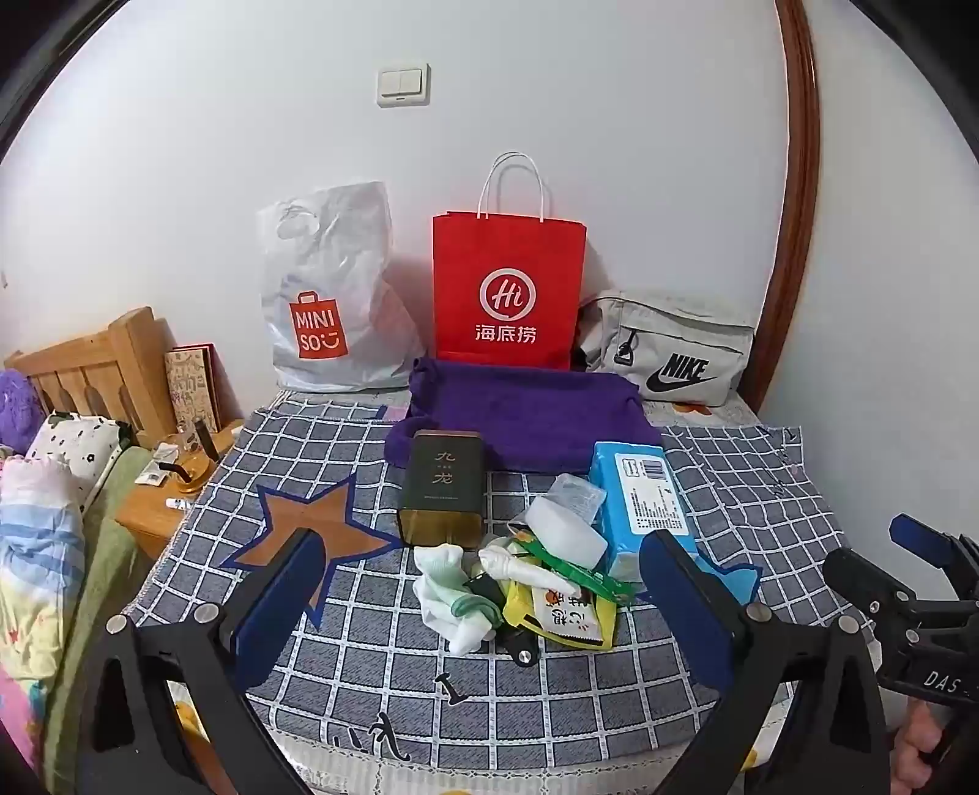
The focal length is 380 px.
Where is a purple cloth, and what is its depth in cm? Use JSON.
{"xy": [527, 416], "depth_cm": 55.7}
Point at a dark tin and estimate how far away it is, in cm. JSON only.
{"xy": [442, 490], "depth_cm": 34.9}
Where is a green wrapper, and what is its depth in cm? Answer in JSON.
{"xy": [582, 575], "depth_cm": 29.7}
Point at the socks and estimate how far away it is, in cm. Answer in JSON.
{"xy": [453, 594], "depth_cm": 25.8}
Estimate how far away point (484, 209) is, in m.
0.58
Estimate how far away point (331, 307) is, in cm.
46.8
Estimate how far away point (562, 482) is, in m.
0.43
